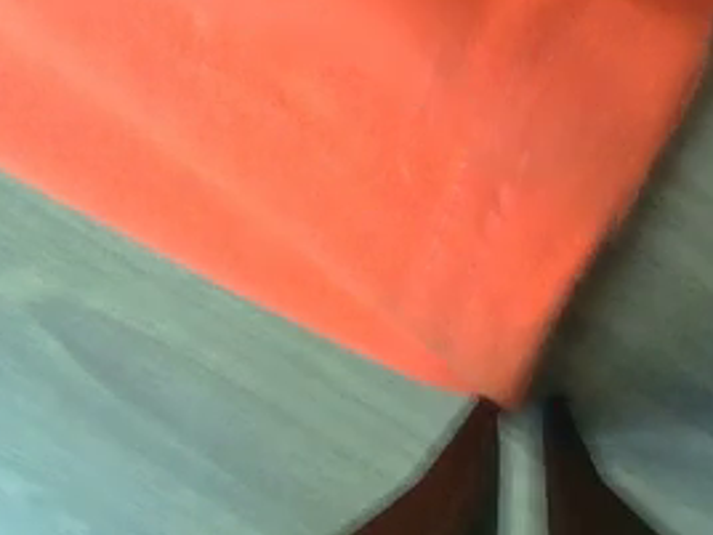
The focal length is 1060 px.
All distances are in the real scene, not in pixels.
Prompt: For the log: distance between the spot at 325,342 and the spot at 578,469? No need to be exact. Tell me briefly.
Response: It's about 0.06 meters.

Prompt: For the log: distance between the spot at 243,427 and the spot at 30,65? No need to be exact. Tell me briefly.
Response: It's about 0.07 meters.

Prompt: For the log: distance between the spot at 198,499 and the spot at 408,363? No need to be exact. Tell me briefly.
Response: It's about 0.08 meters.

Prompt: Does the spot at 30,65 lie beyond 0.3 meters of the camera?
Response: no

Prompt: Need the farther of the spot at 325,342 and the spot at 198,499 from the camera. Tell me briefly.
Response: the spot at 198,499

